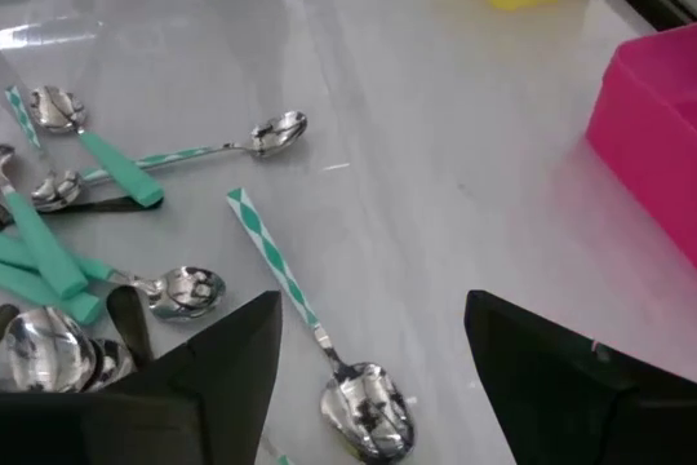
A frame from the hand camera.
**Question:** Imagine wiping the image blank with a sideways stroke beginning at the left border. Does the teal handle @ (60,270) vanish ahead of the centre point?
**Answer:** Yes.

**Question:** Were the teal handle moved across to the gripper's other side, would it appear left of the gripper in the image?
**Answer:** No.

